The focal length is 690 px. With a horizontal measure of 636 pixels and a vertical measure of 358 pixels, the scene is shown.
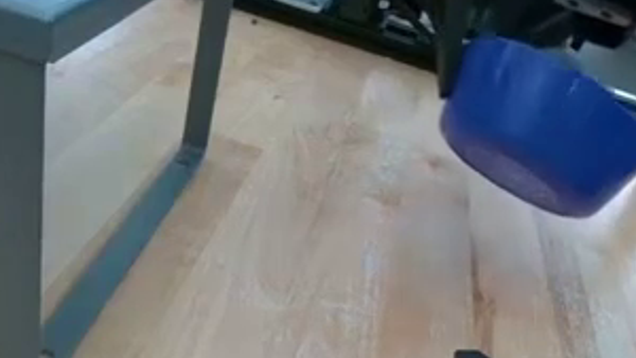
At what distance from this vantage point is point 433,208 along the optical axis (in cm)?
45.7

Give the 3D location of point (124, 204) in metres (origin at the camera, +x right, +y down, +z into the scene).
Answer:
(-0.101, 0.014, 0.369)

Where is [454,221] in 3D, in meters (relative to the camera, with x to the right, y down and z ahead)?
(0.090, 0.028, 0.446)

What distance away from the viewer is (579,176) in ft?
1.031

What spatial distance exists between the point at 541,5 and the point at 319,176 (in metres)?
0.169

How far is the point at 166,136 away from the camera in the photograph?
446mm

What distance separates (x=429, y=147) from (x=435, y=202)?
92mm

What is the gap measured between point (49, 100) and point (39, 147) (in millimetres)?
269

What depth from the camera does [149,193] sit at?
0.381 meters

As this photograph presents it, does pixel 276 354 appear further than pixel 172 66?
No

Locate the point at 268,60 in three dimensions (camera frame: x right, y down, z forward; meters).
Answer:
(-0.042, -0.102, 0.618)

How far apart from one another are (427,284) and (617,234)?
0.665ft

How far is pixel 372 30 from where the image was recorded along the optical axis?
718mm

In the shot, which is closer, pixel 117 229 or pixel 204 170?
pixel 117 229

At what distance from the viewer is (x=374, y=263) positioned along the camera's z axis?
38.0cm

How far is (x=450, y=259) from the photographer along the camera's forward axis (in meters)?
0.405

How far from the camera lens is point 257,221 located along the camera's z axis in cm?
38.7

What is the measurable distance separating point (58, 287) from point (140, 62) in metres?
0.269

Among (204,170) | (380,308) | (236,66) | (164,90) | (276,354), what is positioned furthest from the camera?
(236,66)

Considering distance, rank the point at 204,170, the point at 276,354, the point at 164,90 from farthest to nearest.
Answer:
1. the point at 164,90
2. the point at 204,170
3. the point at 276,354

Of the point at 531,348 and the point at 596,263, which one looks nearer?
the point at 531,348

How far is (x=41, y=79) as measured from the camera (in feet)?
0.616

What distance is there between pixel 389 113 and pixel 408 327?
0.277 metres
